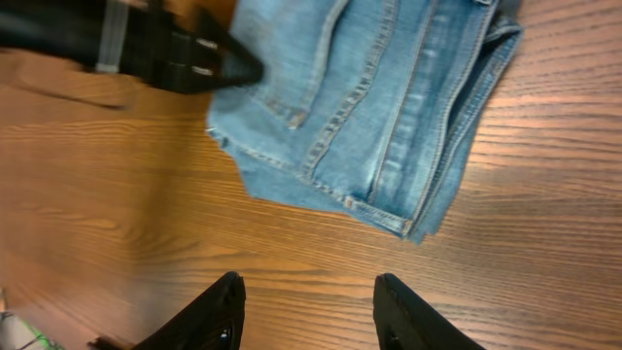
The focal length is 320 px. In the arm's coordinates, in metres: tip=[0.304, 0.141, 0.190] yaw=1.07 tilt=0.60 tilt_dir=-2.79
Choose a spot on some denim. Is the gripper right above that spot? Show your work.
Denim: pixel (346, 135)
Going straight down, the gripper lands at: (415, 205)
Offset right in the image ≈ -0.062 m
Offset up in the image ≈ 0.061 m
Image right, in the arm's axes = (cos(yaw), sin(yaw)) = (cos(1.07), sin(1.07)) = (0.480, 0.877)
Image up, in the arm's axes = (-sin(yaw), cos(yaw)) = (-0.877, 0.480)
Move = offset right · image right + offset up · image up = -0.062 · (0.480, 0.877) + 0.061 · (-0.877, 0.480) = (-0.083, -0.025) m
Goal = tip + move = (0.304, 0.141) + (-0.083, -0.025) = (0.221, 0.116) m
Distance to move = √((-0.083)² + (-0.025)²) = 0.087 m
Lined up (within 0.02 m)? 0.087 ≥ 0.02, so no
